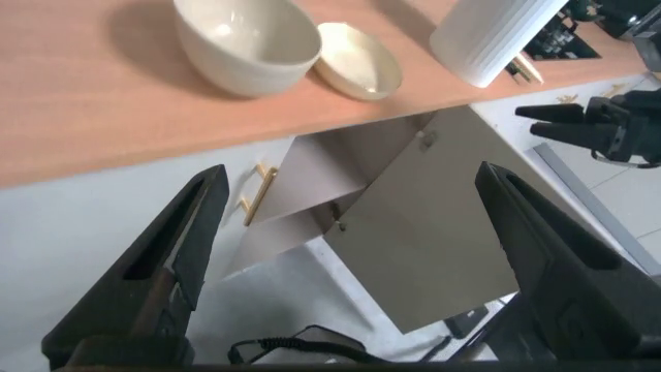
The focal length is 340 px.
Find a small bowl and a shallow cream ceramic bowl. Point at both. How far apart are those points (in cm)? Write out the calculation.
Small bowl: pixel (356, 65), depth ~ 48.3 cm
Shallow cream ceramic bowl: pixel (251, 40), depth ~ 40.0 cm
Offset in the image plane ~ 13.1 cm
Depth offset = 48.3 - 40.0 = 8.3 cm
Total distance = sqrt(offset in the image plane**2 + depth offset**2) = sqrt(13.1**2 + 8.3**2) = 15.5 cm
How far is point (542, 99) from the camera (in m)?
0.91
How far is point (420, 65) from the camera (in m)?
0.59
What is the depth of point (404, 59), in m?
0.58
